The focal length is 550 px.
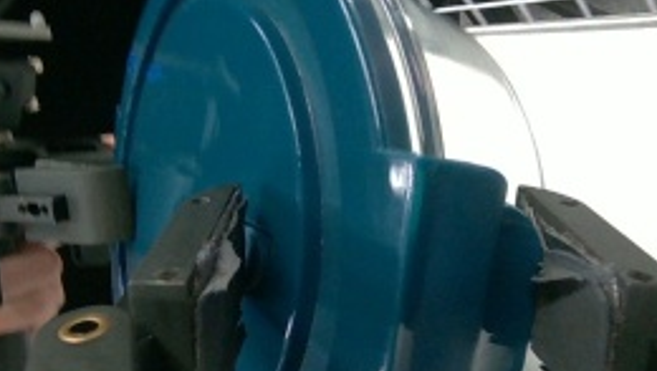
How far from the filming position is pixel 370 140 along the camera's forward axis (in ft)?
0.247

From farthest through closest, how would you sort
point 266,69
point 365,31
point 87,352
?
point 266,69 → point 365,31 → point 87,352

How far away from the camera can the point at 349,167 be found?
0.259 feet

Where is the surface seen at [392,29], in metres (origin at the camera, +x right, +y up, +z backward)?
(0.010, 0.023, -0.082)

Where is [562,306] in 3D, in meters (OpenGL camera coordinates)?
(0.033, -0.017, -0.077)

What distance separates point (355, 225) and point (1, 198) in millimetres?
142

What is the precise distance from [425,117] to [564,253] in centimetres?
2.8

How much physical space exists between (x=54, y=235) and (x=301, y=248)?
120 millimetres

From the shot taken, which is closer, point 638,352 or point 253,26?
point 638,352

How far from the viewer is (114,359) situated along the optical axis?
55mm

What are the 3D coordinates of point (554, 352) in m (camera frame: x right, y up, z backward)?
(0.033, -0.024, -0.079)

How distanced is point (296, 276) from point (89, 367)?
3.8cm

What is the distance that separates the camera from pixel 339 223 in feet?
0.266

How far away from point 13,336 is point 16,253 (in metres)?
0.039

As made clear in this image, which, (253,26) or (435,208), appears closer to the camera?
(435,208)

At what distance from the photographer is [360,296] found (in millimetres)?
77

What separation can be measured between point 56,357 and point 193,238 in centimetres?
2.4

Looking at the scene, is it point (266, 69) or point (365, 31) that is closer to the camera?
point (365, 31)

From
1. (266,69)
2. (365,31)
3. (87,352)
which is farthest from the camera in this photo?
(266,69)

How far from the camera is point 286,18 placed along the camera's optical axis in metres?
0.097

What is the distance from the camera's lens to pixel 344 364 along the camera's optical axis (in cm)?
8.0

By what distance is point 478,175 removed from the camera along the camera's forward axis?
72mm

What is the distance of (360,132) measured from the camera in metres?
0.077
